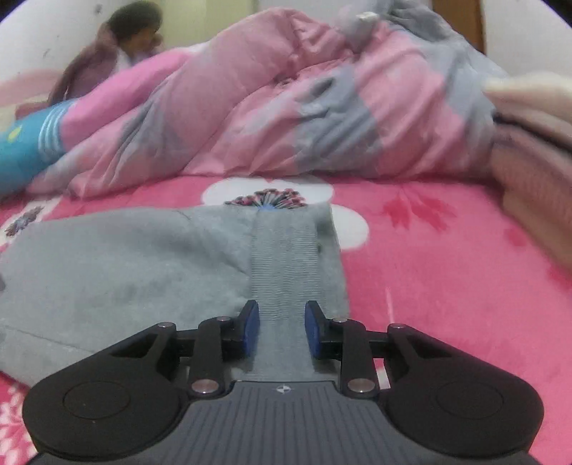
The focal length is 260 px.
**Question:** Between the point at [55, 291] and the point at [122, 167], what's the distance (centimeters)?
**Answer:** 29.9 centimeters

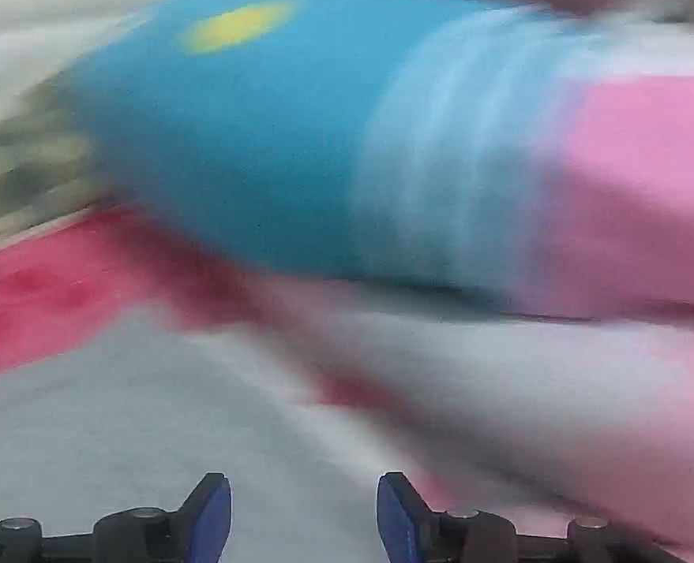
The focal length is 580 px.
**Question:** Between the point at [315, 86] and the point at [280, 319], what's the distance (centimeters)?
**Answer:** 15.2 centimeters

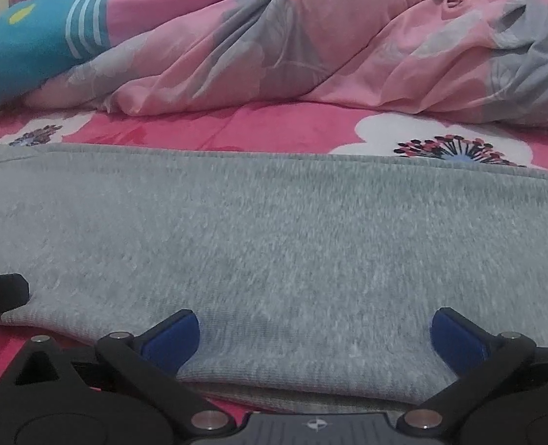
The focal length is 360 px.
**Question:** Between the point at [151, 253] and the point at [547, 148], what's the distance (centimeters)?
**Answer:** 40.8 centimeters

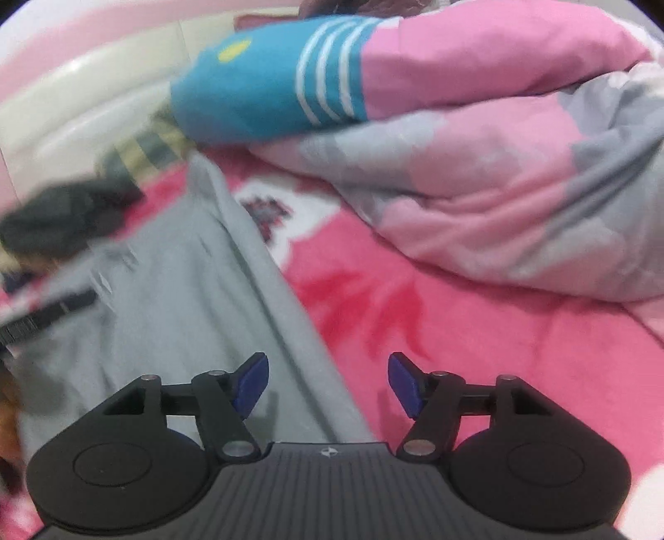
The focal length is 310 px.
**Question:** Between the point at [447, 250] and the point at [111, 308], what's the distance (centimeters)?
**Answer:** 33.2 centimeters

